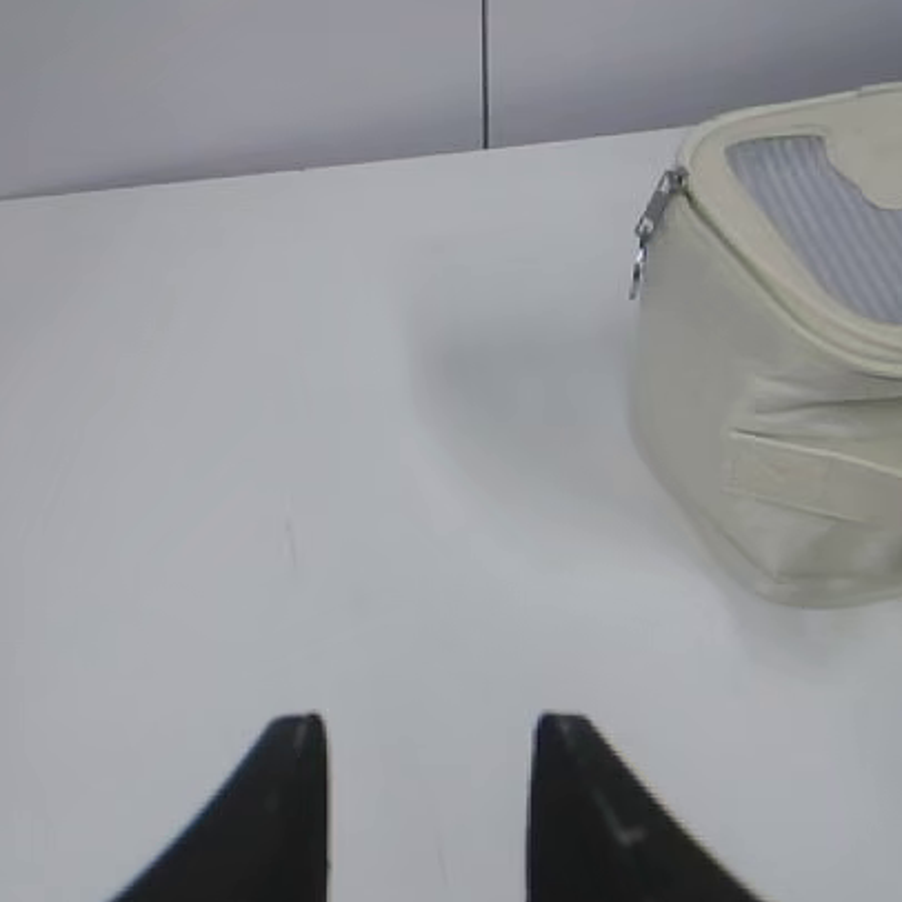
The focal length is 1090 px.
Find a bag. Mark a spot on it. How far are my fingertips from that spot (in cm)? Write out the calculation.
Where the fingertips would meet: at (424, 817), depth ≈ 12.0 cm
Bag: at (845, 474), depth ≈ 38.6 cm
Ahead = object depth - fingertip depth = 38.6 - 12.0 = 26.6 cm
Right of the fingertips ≈ 15.4 cm
Down from the fingertips ≈ -4.3 cm
Distance = √(ahead² + right² + down²) = √(26.6² + 15.4² + (-4.3)²) = 31.0 cm
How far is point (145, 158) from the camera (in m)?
0.70
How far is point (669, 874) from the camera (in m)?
0.08
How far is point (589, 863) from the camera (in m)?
0.09
